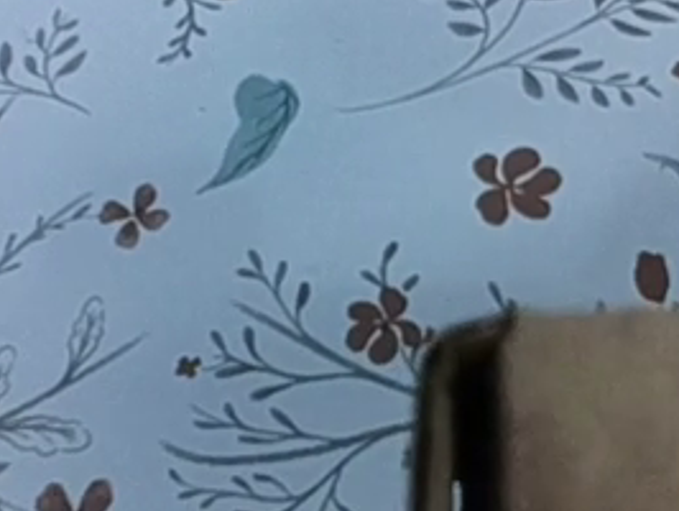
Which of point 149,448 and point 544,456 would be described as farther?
point 149,448

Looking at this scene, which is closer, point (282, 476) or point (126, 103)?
point (282, 476)

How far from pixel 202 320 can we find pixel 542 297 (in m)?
0.056

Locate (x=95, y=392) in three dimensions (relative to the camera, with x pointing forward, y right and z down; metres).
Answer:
(0.138, -0.040, 0.022)

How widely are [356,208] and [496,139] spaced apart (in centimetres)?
3.0

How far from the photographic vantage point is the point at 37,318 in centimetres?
14.6

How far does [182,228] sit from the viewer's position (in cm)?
15.3

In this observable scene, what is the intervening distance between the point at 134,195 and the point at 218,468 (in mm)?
54

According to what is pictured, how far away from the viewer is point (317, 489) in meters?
0.128

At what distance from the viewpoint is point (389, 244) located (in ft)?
0.486

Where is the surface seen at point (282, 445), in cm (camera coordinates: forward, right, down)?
(13.2, -0.9, 2.9)

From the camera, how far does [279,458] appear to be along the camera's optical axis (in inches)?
5.15

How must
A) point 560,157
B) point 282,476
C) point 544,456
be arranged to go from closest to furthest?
1. point 544,456
2. point 282,476
3. point 560,157

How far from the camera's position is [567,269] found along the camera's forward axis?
143mm

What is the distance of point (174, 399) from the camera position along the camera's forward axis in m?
0.136

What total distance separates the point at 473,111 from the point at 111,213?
0.229 ft

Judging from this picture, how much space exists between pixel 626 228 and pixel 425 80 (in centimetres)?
4.9

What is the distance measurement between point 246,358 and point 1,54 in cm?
9.3

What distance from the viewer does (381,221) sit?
15.0cm

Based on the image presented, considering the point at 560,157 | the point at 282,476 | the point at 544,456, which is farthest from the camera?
the point at 560,157

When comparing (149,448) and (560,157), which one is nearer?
(149,448)

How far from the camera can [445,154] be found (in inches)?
6.16

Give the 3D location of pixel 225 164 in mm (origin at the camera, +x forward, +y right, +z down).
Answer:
(159, -21, -17)
